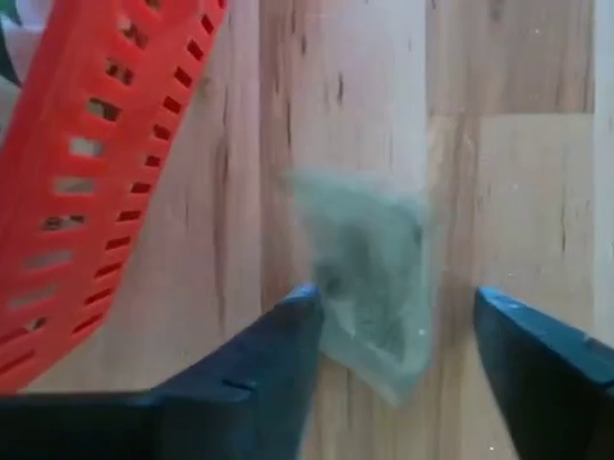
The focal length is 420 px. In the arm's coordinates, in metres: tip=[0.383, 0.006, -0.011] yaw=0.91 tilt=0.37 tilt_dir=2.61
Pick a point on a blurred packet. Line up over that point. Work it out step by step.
Blurred packet: at (369, 288)
Spot straight below the gripper: (401, 302)
Offset right in the image ≈ -0.009 m
Offset up in the image ≈ 0.003 m
Image right, in the arm's axes = (cos(yaw), sin(yaw)) = (cos(0.91), sin(0.91)) = (0.614, 0.790)
Image up, in the arm's axes = (-sin(yaw), cos(yaw)) = (-0.790, 0.614)
Move = offset right × image right + offset up × image up = -0.009 × (0.614, 0.790) + 0.003 × (-0.790, 0.614) = (-0.008, -0.005) m
Target = tip + move = (0.383, 0.006) + (-0.008, -0.005) = (0.375, 0.001) m
Distance to move = √((-0.008)² + (-0.005)²) = 0.009 m
Already lined up (within 0.02 m)? 0.009 < 0.02, so yes
